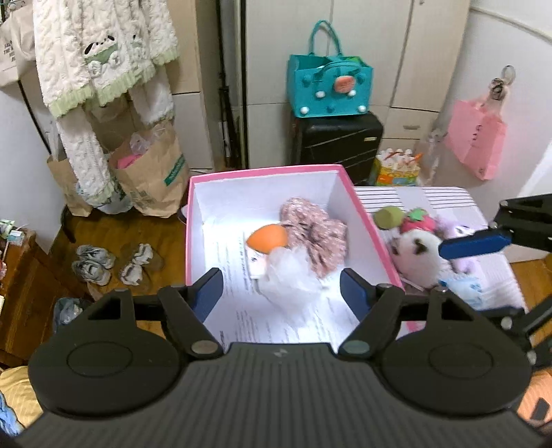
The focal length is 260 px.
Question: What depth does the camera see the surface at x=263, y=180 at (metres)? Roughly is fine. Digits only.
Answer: 0.33

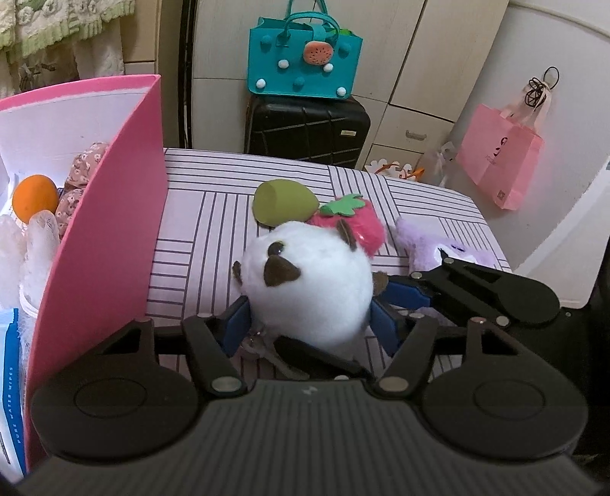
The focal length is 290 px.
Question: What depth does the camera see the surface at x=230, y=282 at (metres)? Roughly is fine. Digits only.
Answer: 0.19

